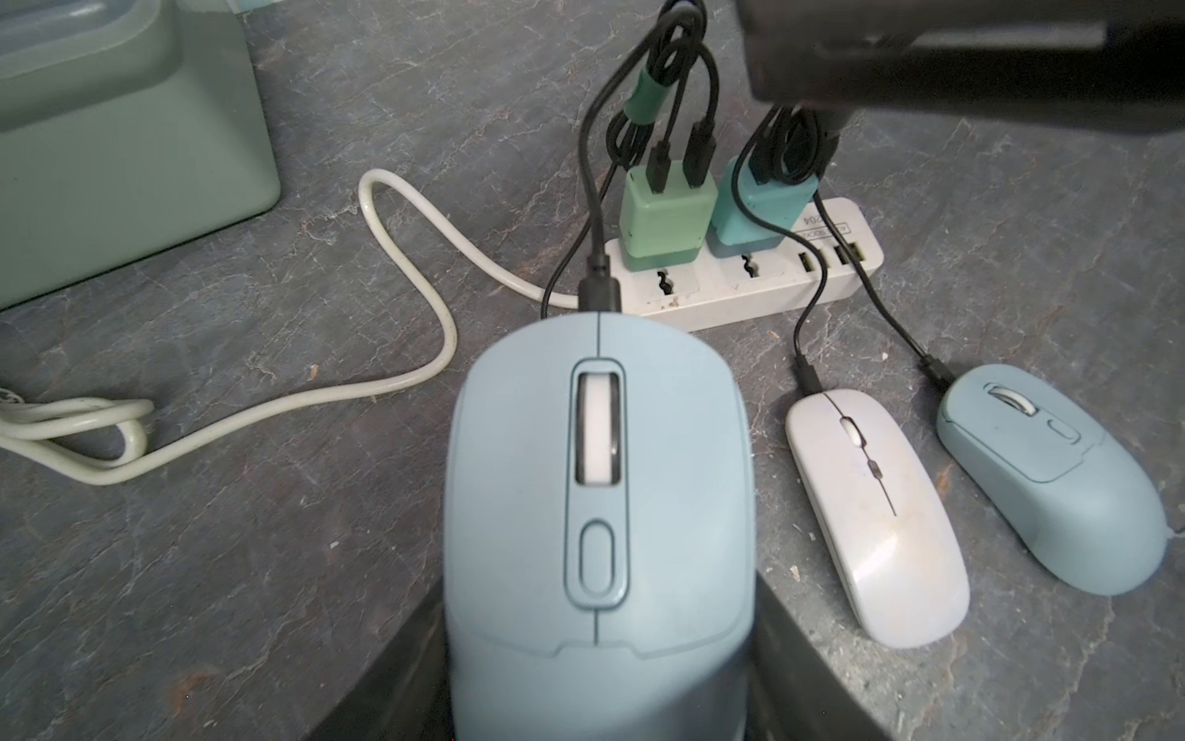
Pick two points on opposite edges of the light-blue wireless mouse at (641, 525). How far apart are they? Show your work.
Actual size ~ 5.5 cm
Edge pixels: (443, 525), (755, 525)
Size in pixels = 755 - 443 = 312 px
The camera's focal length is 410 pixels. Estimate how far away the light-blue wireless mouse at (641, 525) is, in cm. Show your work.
Depth = focal length * actual size / size in pixels = 410 * 5.5 / 312 = 7.2 cm
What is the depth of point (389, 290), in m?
0.251
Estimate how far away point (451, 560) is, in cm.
7.2
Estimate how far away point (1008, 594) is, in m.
0.198
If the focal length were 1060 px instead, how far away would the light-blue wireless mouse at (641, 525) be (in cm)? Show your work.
Depth = focal length * actual size / size in pixels = 1060 * 5.5 / 312 = 18.7 cm
